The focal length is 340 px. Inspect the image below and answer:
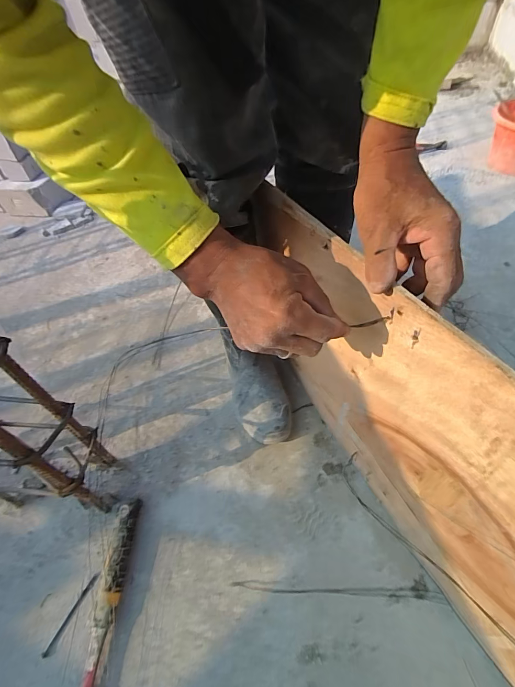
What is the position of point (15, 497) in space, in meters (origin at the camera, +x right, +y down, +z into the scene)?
(-0.400, 0.254, 0.561)

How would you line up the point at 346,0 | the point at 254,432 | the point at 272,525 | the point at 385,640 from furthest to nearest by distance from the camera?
the point at 254,432
the point at 272,525
the point at 385,640
the point at 346,0

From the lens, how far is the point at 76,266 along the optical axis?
3.210ft

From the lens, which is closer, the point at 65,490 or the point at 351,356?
the point at 351,356

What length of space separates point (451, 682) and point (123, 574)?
43.0cm

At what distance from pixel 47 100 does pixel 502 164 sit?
130.5cm

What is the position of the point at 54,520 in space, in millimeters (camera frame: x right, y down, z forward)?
(-334, 291, 558)

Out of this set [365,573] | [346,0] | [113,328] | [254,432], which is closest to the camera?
[346,0]

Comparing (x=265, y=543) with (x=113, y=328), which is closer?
(x=265, y=543)

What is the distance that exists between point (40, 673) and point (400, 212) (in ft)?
2.210

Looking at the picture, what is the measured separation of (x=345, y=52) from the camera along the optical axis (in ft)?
1.192

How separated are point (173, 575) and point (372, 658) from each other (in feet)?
0.915

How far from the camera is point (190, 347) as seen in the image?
0.752m

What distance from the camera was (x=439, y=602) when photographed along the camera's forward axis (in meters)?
0.441

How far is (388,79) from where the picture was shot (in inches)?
9.41

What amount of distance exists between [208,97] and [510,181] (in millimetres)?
1140

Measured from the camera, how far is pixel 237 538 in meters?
0.517

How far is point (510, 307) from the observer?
30.36 inches

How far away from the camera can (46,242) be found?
107.2 cm

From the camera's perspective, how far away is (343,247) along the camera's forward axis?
0.309 metres

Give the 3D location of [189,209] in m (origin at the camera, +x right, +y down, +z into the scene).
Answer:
(-0.053, -0.103, 0.262)

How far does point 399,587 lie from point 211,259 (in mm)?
496
